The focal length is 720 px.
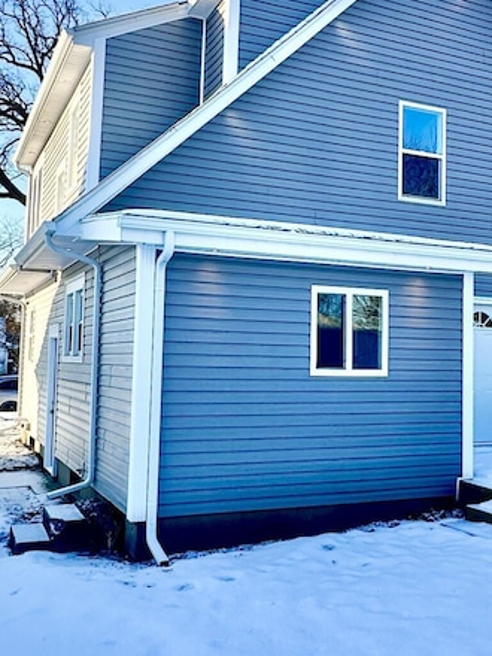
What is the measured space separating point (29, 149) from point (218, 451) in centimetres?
998

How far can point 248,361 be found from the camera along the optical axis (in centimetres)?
757

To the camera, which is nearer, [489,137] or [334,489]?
[334,489]

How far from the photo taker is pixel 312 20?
8.81 metres

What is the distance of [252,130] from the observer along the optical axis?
28.0ft

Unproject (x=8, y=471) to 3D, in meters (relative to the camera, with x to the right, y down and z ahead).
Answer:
(-3.90, 2.36, 12.36)

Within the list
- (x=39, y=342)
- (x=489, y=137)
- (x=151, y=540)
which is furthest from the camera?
(x=39, y=342)

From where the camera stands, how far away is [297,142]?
8760mm

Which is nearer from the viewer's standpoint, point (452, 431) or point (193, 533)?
point (193, 533)

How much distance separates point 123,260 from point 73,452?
324cm

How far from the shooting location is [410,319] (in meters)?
8.36

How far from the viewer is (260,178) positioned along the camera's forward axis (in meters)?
8.55

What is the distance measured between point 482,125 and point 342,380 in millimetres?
4815

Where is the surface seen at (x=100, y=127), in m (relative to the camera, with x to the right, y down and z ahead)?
(-1.85, -2.57, 9.34)

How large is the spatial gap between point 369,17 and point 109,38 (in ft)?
11.2

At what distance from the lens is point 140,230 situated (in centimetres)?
693

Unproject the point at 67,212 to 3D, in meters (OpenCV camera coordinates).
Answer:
(-1.81, -1.19, 7.52)

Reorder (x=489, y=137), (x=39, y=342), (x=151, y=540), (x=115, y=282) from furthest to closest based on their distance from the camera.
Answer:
(x=39, y=342) > (x=489, y=137) > (x=115, y=282) > (x=151, y=540)

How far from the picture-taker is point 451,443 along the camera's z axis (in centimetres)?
857

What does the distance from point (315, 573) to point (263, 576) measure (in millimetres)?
458

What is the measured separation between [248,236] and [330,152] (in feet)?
7.65

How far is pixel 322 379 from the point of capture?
311 inches

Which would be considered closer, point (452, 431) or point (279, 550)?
point (279, 550)
